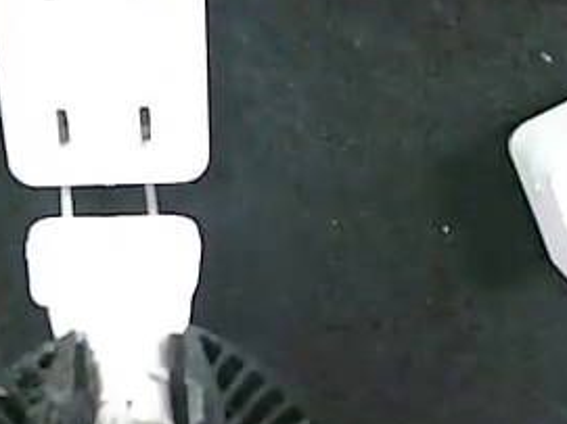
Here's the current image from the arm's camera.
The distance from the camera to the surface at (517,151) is sixteen centimetres.
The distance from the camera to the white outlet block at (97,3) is thirteen centimetres.
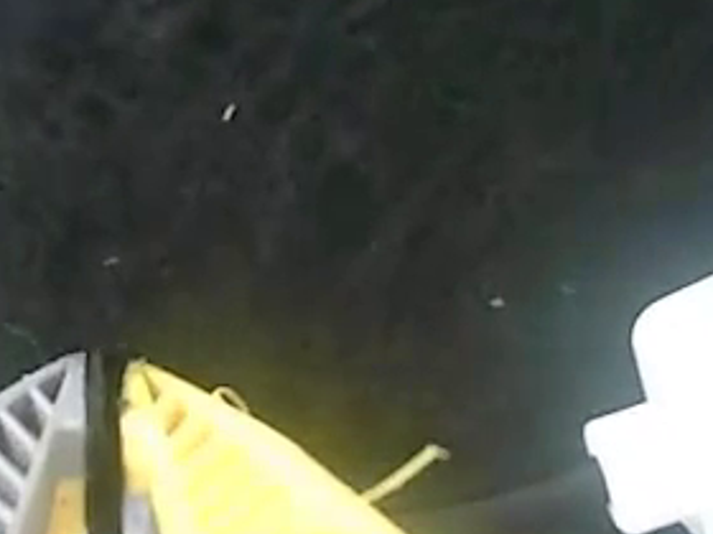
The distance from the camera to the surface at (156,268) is eleven centimetres.
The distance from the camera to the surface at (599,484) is twelve centimetres.
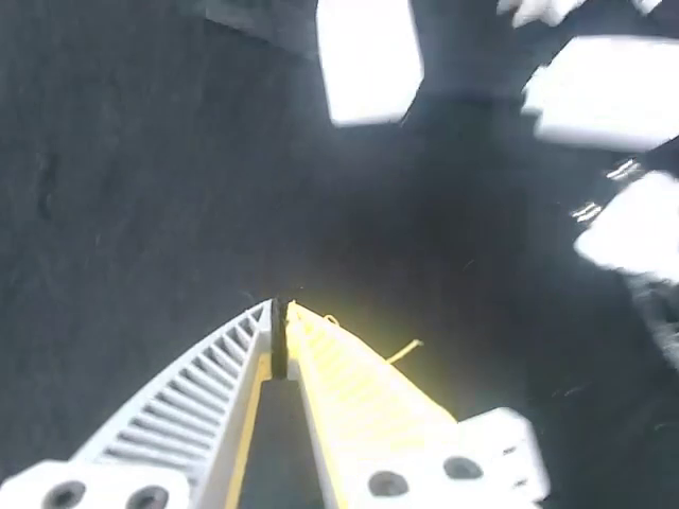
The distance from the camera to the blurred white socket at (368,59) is eighteen centimetres.
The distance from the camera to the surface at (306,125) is twenty centimetres.
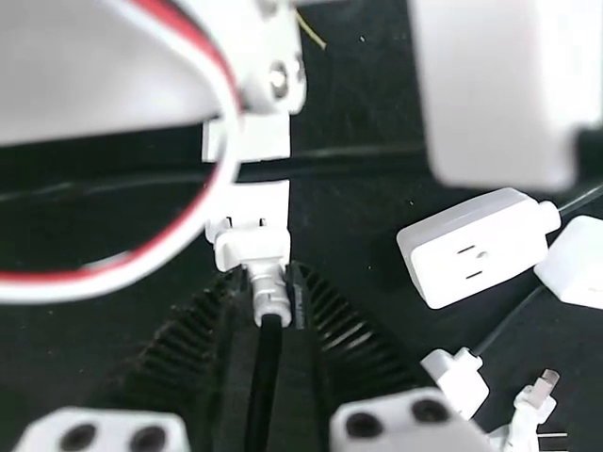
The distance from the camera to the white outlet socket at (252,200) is fourteen centimetres.
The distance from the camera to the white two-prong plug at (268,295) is twelve centimetres.
